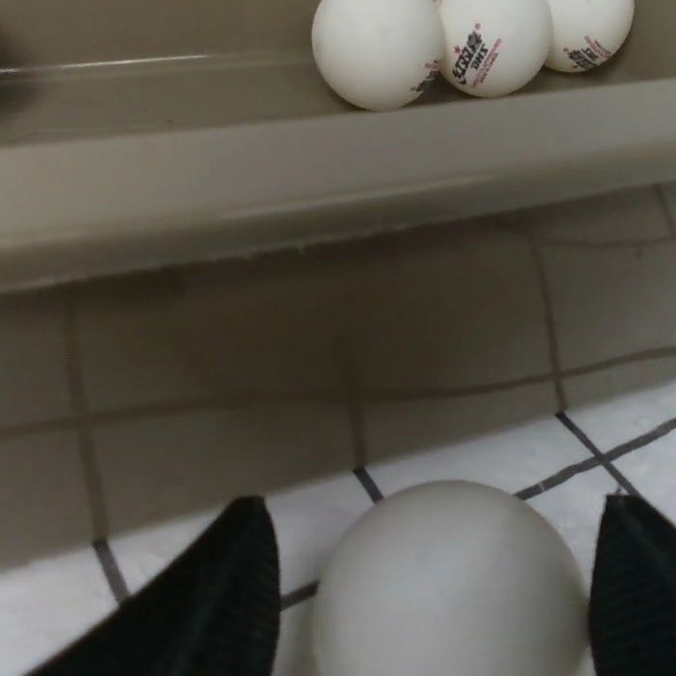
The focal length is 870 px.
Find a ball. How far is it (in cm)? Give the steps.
Location: (375, 35)
Edge pixels: (312, 47), (440, 47)
Apparent size = 440 - 312 = 128 px
Physical size: about 4.1 cm
Depth = focal length * physical size / apparent size = 870 * 4.1 / 128 = 27.9 cm
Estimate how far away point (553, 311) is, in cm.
14.8
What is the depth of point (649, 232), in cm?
13.9
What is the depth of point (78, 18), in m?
0.257
